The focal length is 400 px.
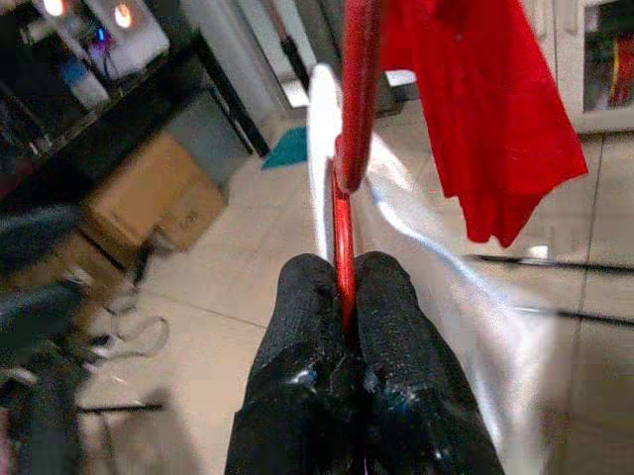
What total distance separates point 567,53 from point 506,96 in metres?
0.63

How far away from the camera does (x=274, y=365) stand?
0.200 feet

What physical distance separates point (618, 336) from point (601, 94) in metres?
0.63

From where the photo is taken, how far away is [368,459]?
6.2 centimetres

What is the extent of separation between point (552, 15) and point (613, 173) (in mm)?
428

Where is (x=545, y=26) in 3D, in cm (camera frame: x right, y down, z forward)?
(52.9, -48.7, 96.0)

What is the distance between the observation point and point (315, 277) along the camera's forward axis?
7.8cm

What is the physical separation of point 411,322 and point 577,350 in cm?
93.8

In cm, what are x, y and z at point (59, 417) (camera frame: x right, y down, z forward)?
(-54.8, 38.9, 82.6)

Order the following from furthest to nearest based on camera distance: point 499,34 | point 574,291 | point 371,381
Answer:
point 574,291, point 499,34, point 371,381

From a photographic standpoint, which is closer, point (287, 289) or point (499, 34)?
point (287, 289)

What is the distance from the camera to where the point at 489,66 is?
1.762ft

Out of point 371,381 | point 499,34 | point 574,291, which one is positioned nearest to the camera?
point 371,381

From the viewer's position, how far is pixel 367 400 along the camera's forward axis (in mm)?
61

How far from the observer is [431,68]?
658 millimetres

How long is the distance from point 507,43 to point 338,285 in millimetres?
516

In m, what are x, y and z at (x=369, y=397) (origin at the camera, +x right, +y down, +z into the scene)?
(0.007, 0.025, 0.060)

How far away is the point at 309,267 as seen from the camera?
0.267 feet

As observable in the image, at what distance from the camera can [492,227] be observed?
803 mm

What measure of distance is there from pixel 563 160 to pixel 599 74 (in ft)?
2.27

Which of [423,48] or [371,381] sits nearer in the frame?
[371,381]

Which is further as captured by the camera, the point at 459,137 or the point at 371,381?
the point at 459,137

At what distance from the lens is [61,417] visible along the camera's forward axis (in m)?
0.82
